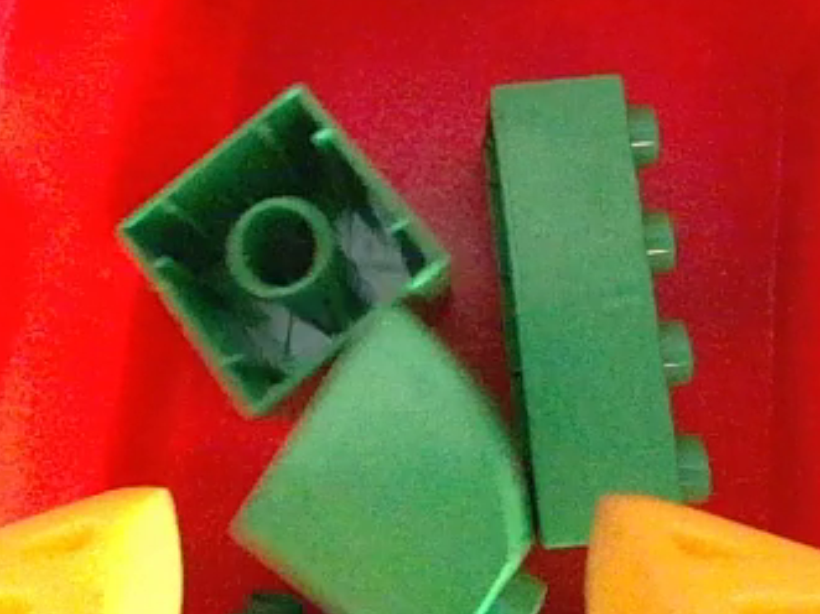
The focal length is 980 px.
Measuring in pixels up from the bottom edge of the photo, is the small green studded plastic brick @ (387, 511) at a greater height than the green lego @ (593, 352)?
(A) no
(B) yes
(A) no

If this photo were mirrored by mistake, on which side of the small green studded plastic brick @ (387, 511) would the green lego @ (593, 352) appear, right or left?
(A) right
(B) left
(B) left

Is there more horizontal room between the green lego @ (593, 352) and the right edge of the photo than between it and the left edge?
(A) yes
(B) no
(B) no

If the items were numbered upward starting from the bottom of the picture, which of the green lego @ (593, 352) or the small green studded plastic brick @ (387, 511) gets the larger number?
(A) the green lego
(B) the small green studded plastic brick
(A) the green lego

